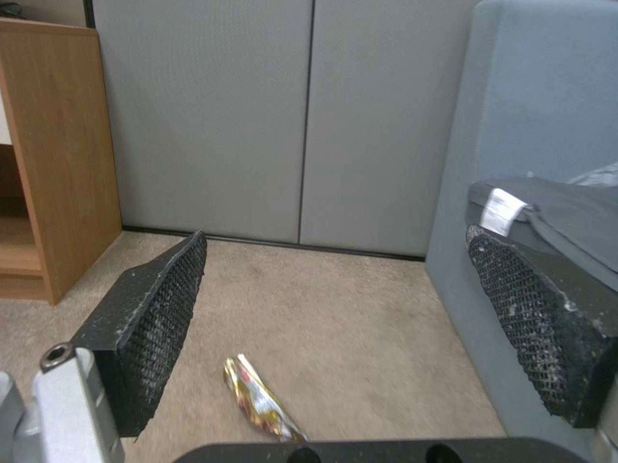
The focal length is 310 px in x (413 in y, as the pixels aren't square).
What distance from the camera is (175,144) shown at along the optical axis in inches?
33.23

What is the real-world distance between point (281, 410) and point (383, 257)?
0.570 meters

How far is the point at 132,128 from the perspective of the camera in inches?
32.53

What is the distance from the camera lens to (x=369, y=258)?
0.995 metres

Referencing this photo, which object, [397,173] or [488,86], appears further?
[397,173]

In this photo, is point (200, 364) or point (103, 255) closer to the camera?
point (200, 364)

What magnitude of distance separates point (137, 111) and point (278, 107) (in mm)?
362

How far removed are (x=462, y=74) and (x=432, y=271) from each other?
0.411m

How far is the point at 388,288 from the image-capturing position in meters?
0.887

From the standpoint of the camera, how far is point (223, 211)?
930mm

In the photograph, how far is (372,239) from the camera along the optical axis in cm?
94.9

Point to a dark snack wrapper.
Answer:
(261, 400)

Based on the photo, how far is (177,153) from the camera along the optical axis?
0.855 m

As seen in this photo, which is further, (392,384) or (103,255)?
(103,255)

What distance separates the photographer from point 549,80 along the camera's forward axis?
0.553 metres

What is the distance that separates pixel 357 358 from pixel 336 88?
472mm

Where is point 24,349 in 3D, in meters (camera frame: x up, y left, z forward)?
(-0.170, 0.545, 0.603)

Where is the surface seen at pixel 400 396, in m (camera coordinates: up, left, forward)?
(-0.240, -0.176, 0.605)
